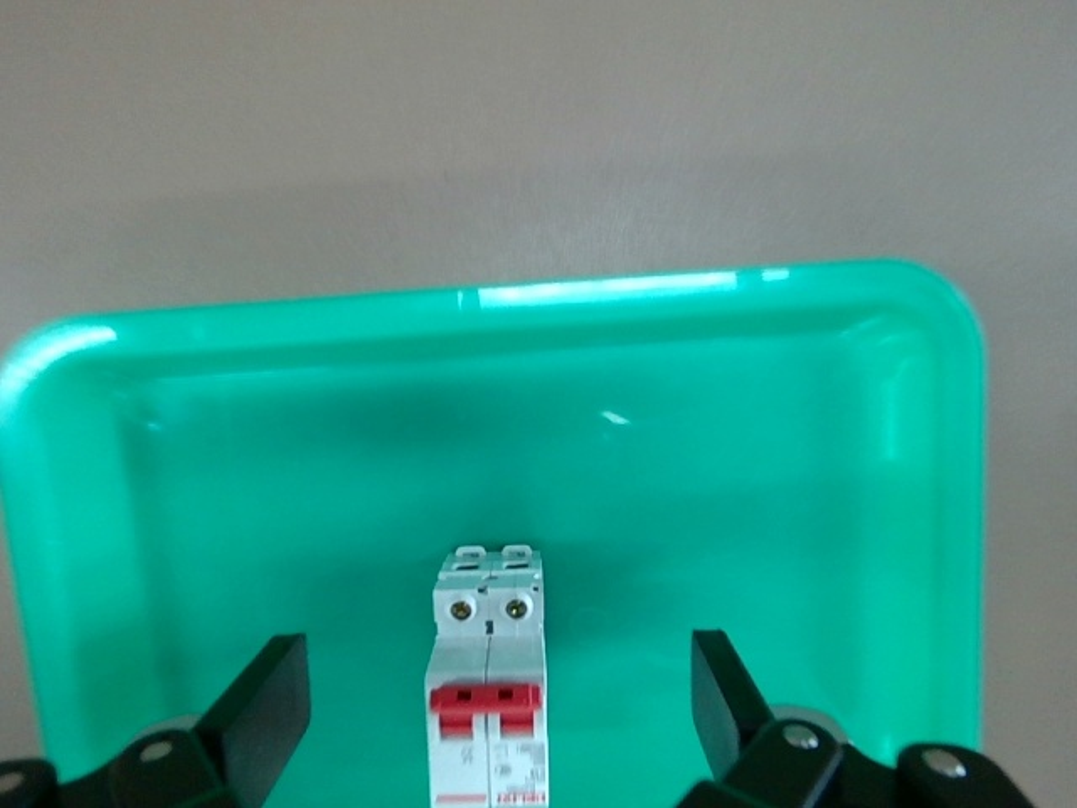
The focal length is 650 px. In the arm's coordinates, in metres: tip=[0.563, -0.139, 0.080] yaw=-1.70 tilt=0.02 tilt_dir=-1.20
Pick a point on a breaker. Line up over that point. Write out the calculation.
Breaker: at (492, 672)
Spot straight below the gripper: (506, 563)
Gap right in the image ≈ -0.003 m
Gap up in the image ≈ -0.021 m
Image right, in the arm's axes = (cos(yaw), sin(yaw)) = (cos(-1.70), sin(-1.70)) = (-0.129, -0.992)
Image up, in the arm's axes = (-sin(yaw), cos(yaw)) = (0.992, -0.129)
Move = gap right × image right + gap up × image up = -0.003 × (-0.129, -0.992) + (-0.021) × (0.992, -0.129) = (-0.020, 0.006) m
New position = tip + move = (0.563, -0.139) + (-0.020, 0.006) = (0.543, -0.133) m
Length of the move = √((-0.020)² + 0.006²) = 0.021 m
Lined up before the move (within 0.02 m)? 0.021 ≥ 0.02, so no
